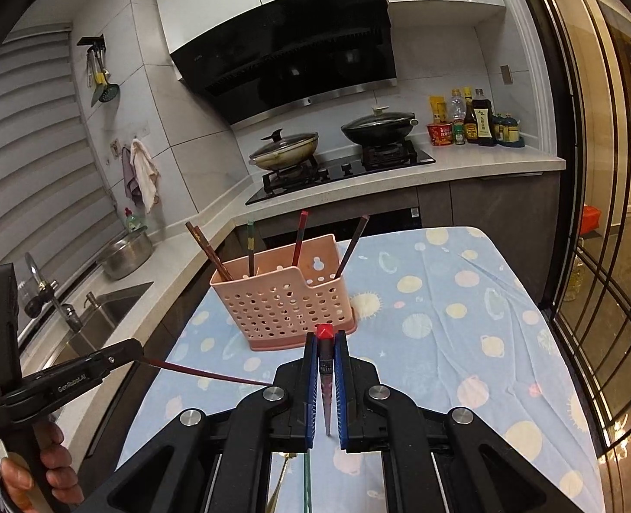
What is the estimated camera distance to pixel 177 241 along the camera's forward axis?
96.6cm

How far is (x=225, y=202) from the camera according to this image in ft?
3.901

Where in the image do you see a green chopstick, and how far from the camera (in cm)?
(307,494), 20.5 cm

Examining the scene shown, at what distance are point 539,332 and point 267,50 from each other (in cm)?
123.1

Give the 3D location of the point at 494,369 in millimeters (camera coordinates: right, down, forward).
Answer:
(228, 141, 264)

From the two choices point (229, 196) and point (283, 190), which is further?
point (229, 196)

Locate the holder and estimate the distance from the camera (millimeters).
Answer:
(281, 304), 375 millimeters

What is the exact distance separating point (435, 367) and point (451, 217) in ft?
2.343

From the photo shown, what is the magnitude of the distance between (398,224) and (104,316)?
113.8cm

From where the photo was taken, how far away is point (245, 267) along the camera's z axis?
414 millimetres

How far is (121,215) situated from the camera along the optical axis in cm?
105.3

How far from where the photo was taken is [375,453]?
231 millimetres

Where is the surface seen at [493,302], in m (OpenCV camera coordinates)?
(0.284, 0.069, 0.356)

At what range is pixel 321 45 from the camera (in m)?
0.871

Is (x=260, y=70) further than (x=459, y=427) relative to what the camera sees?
Yes

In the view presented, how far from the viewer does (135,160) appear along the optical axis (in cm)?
85.4

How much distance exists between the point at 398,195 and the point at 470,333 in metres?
0.624

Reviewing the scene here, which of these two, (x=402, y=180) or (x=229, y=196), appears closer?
(x=402, y=180)

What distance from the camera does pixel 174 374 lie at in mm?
423
